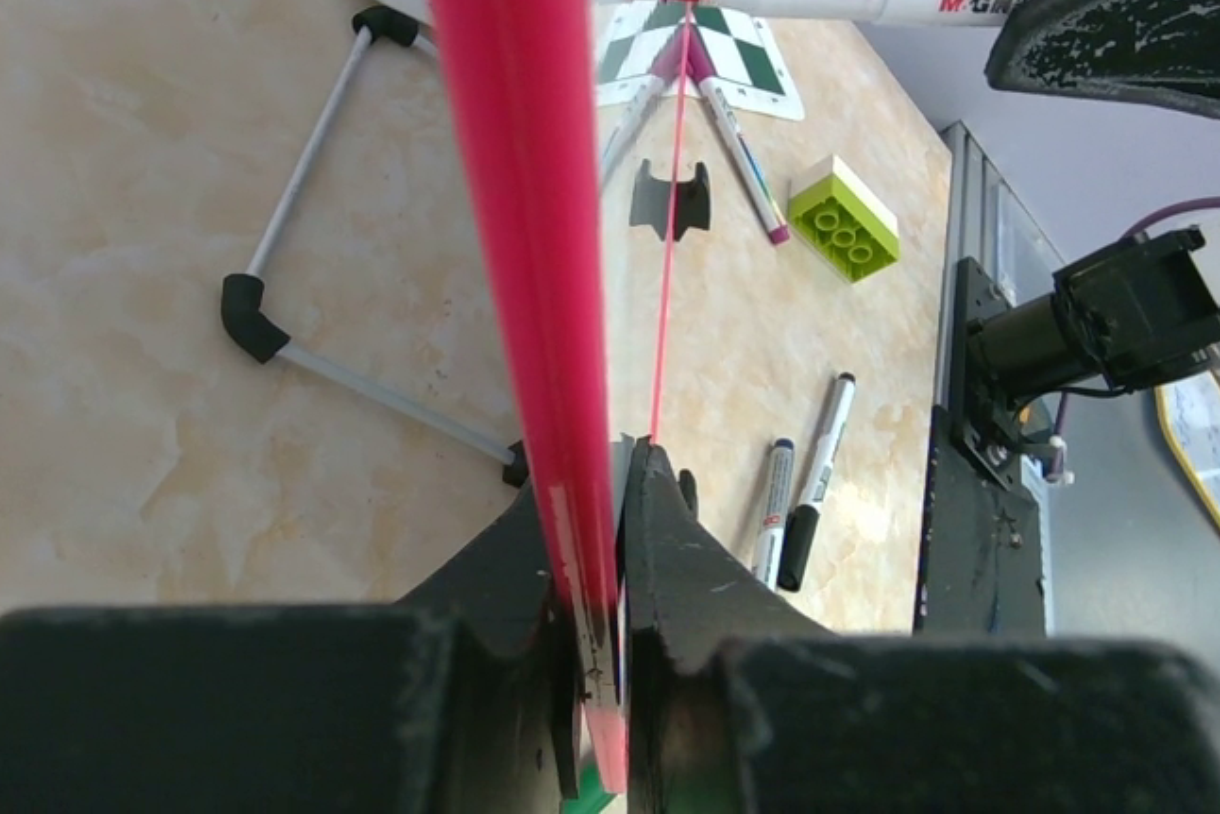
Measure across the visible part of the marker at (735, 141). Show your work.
Actual size ≈ 12.4 cm
Endpoints: (691, 47), (782, 242)
Apparent size = √((782 - 691)² + (242 - 47)²) = 215 px
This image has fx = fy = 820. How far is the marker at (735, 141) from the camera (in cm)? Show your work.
Depth = focal length × actual size / apparent size = 820 × 12.4 / 215 = 47.3 cm
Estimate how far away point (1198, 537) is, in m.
0.794
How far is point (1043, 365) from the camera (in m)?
0.521
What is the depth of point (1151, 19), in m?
0.127
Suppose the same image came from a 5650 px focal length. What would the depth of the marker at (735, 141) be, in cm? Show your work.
Depth = focal length × actual size / apparent size = 5650 × 12.4 / 215 = 325.9 cm
